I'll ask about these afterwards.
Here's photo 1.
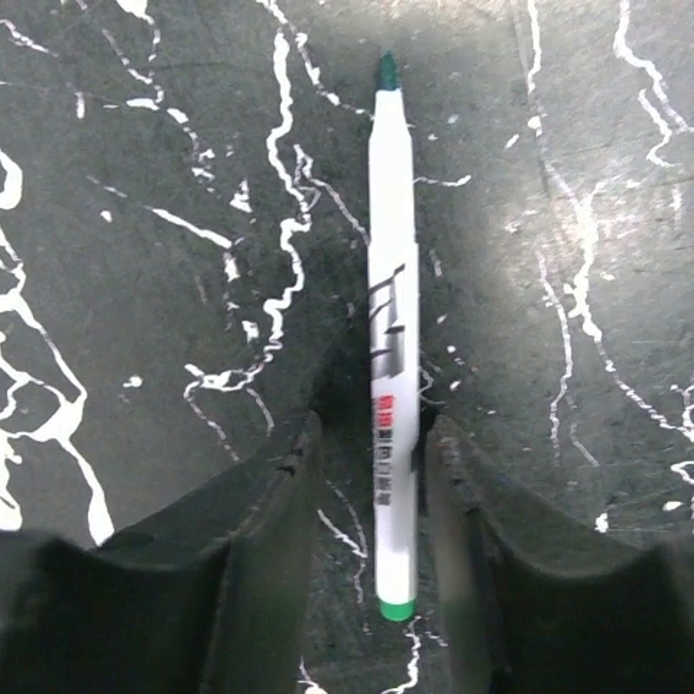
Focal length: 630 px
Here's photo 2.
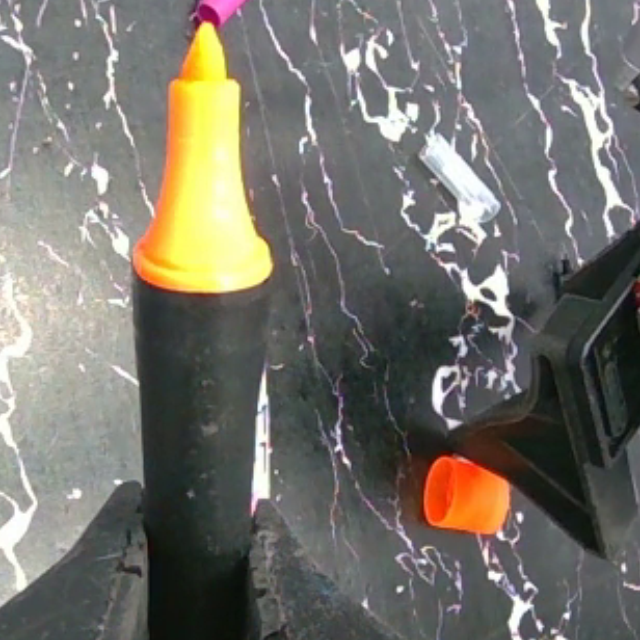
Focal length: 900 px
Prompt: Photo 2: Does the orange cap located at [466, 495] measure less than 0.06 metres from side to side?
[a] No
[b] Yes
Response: b

